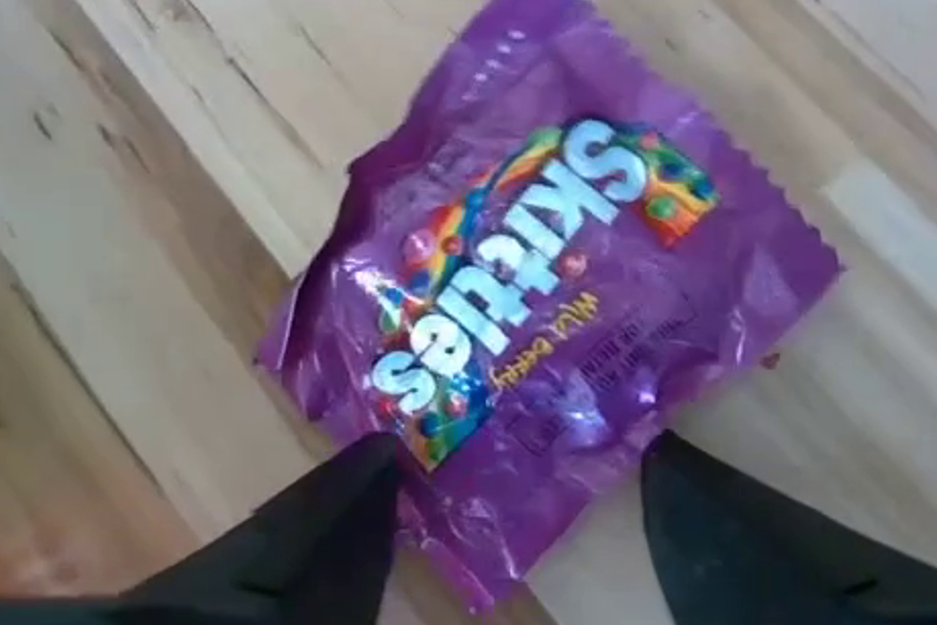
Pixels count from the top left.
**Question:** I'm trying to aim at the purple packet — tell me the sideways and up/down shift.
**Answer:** right: 3 mm, up: 37 mm

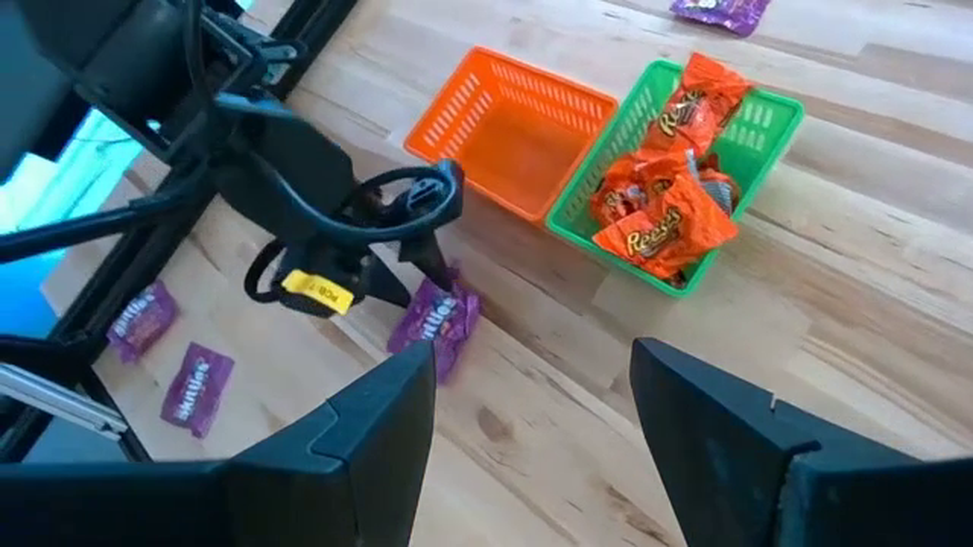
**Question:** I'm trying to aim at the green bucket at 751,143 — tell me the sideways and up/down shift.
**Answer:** right: 180 mm, up: 19 mm

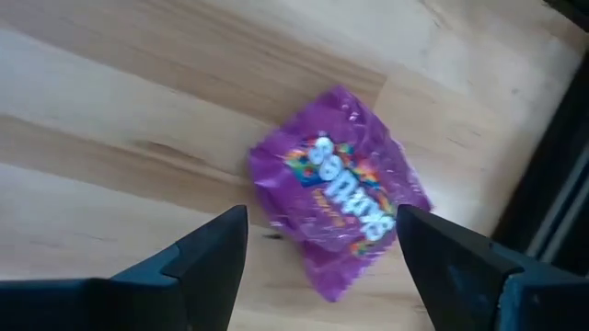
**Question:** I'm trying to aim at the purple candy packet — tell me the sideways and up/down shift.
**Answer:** right: 4 mm, up: 7 mm

